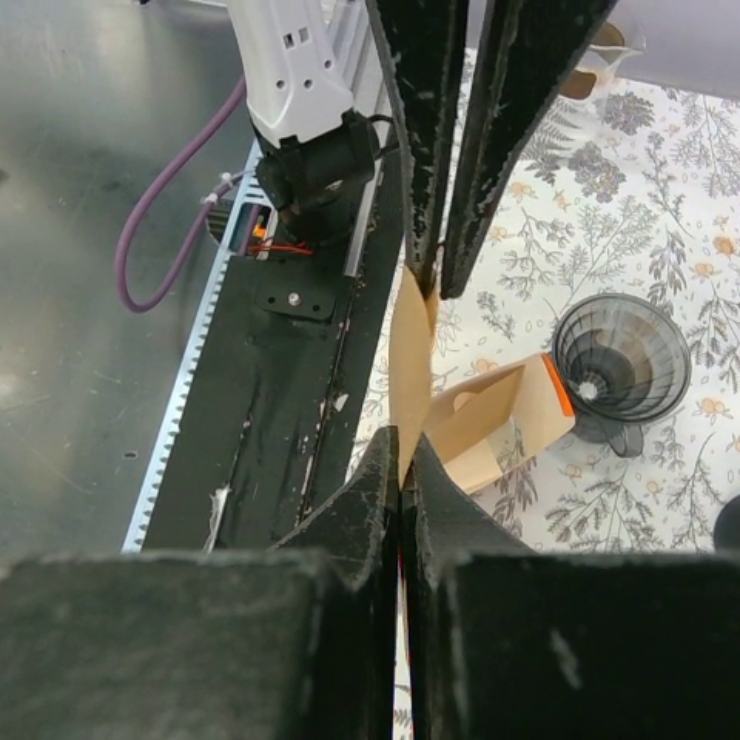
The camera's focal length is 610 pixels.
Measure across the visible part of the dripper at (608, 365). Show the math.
True size ≈ 10.3 cm
Opposite edges: (557, 325), (669, 413)
Apparent size = √((669 - 557)² + (413 - 325)²) = 142 px
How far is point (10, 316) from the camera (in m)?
0.52
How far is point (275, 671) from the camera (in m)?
0.03
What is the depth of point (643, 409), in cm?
45.4
